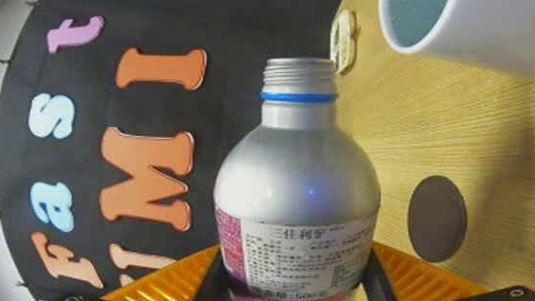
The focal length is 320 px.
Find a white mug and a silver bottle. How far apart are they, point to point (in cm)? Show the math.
White mug: pixel (509, 12), depth ≈ 7.9 cm
Silver bottle: pixel (295, 201), depth ≈ 9.8 cm
Gap in the image plane ≈ 10.2 cm
Depth gap = 9.8 − 7.9 = 1.9 cm
Distance = √(gap in the image plane² + depth gap²) = √(10.2² + 1.9²) = 10.4 cm
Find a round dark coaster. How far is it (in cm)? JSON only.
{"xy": [437, 218], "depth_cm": 24.0}
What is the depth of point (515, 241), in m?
0.138
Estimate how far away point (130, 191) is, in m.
0.890
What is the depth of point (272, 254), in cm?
10.2
